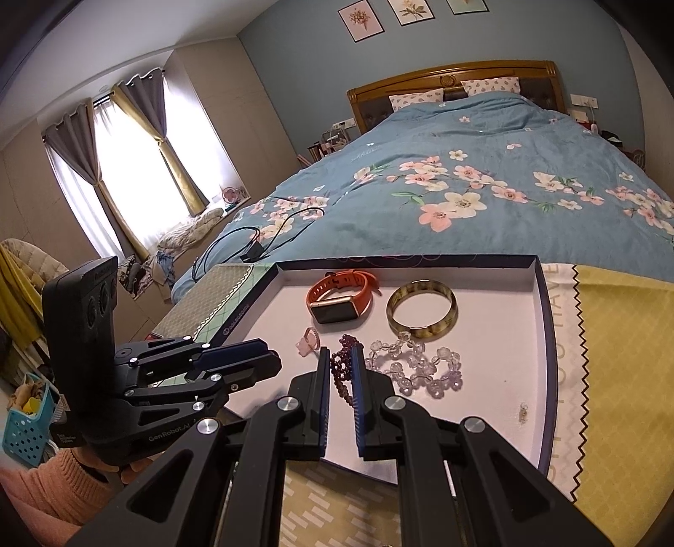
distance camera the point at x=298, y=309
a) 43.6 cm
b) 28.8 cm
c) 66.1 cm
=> b
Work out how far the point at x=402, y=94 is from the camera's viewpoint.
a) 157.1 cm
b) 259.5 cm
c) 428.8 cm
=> a
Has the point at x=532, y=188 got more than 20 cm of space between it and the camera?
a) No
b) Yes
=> b
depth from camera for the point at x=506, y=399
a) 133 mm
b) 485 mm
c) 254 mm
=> a
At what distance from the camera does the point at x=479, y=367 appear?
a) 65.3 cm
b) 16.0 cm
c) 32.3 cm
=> b
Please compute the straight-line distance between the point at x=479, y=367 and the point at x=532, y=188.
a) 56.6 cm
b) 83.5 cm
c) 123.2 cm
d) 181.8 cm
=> a
